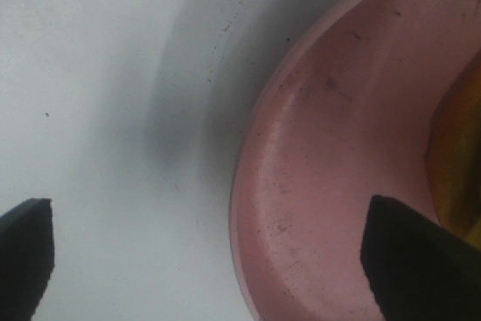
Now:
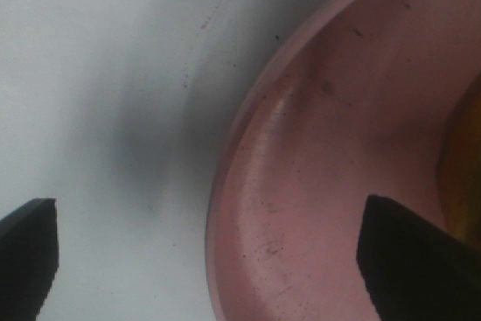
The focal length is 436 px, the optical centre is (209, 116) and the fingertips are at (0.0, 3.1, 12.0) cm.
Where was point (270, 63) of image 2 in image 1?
[282, 61]
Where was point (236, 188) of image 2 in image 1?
[253, 171]
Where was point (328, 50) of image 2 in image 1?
[331, 51]
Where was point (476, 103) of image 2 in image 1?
[458, 97]
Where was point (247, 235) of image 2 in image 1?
[261, 213]
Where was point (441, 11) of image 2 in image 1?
[427, 19]
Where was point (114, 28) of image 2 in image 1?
[150, 30]
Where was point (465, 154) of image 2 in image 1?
[449, 141]
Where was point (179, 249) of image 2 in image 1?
[201, 224]
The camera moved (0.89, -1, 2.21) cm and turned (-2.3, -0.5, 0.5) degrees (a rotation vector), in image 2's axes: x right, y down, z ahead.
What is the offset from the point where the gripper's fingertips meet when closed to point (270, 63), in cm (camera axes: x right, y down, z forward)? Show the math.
In image 1: (282, 61)
Lens distortion: small
Corrected for the turn = (282, 61) rotated by (2.3, 0.5, -0.5) degrees = (286, 42)
Shift in y = 42 - 63 = -21 px
Pixels from centre = 42 - 116 = -74 px
Depth = (focal length * move down - pixels from centre * move ahead) / shift = (436 * (-1) - (-74) * 2.21) / (-21) = (-436 - (-163.54)) / (-21) = -272.46 / (-21) = 13.0 cm
Right of the camera = (x - centre x) * depth / focal length = (270 - 209) * 13.0 / 436 = 1.8 cm
Down from the camera = (y - centre y) * depth / focal length = (63 - 116) * 13.0 / 436 = -1.6 cm
Offset = (right, down, depth) - fingertips = (1.8, -1.6, 13.0) - (0.0, 3.1, 12.0) = (1.8, -4.7, 1.0) cm
Between the fingers? no
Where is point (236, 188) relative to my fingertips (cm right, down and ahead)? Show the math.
In image 1: (253, 171)
Lens distortion: small
Corrected for the turn = (253, 171) rotated by (2.3, 0.5, -0.5) degrees = (257, 153)
Shift in y = 153 - 188 = -35 px
Pixels from centre = 153 - 116 = 37 px
Depth = (focal length * move down - pixels from centre * move ahead) / shift = (436 * (-1) - 37 * 2.21) / (-35) = (-436 - 81.77) / (-35) = -517.77 / (-35) = 14.8 cm
Right of the camera = (x - centre x) * depth / focal length = (236 - 209) * 14.8 / 436 = 0.9 cm
Down from the camera = (y - centre y) * depth / focal length = (188 - 116) * 14.8 / 436 = 2.4 cm
Offset = (right, down, depth) - fingertips = (0.9, 2.4, 14.8) - (0.0, 3.1, 12.0) = (0.9, -0.7, 2.8) cm
Between the fingers? no
